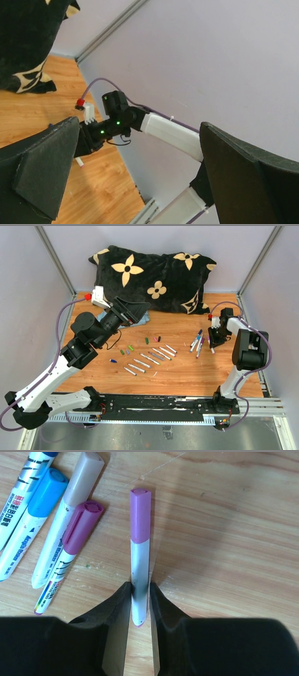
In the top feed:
the pillow near (3, 22) L/R = left
